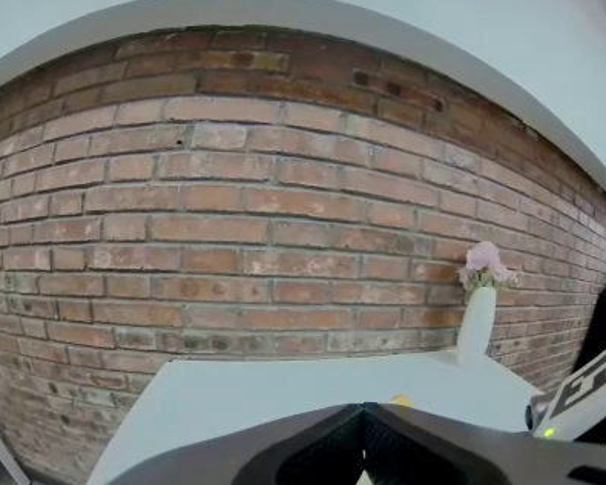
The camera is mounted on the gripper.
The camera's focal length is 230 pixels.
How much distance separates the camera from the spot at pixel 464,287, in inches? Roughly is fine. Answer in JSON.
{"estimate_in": 20}
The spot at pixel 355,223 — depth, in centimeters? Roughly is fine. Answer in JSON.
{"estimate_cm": 48}
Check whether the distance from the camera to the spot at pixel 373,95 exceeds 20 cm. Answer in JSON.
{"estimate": true}
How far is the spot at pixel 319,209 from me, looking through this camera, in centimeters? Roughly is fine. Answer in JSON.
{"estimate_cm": 47}
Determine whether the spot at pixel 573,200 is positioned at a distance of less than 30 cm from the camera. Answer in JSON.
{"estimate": false}
